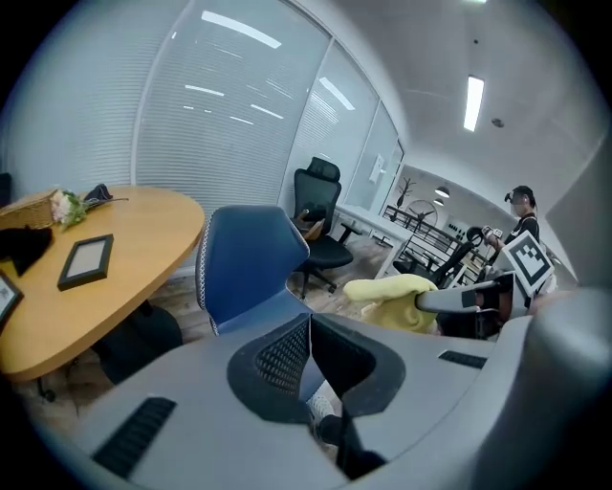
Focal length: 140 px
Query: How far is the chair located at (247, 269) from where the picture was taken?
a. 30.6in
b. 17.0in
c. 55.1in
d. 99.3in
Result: b.
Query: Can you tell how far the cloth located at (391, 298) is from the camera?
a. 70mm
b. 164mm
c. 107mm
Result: b.
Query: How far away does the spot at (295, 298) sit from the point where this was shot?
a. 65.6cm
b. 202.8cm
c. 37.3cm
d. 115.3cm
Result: a.
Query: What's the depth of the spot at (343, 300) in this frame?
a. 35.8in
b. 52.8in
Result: b.
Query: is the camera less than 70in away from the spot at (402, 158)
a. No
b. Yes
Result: a.
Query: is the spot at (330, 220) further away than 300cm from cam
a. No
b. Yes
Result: a.
